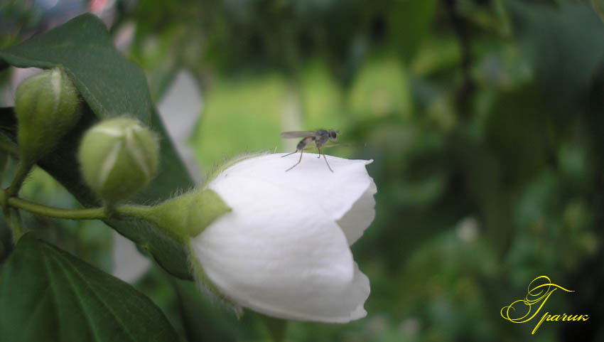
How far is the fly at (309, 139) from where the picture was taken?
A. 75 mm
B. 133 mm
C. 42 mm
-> A. 75 mm
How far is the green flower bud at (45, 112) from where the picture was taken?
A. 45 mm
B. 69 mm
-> B. 69 mm
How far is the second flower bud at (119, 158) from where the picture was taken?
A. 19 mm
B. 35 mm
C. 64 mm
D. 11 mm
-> C. 64 mm
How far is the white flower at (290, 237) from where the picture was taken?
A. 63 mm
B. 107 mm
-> A. 63 mm
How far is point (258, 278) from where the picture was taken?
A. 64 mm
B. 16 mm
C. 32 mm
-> A. 64 mm
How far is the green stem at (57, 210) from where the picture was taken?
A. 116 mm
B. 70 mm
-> B. 70 mm
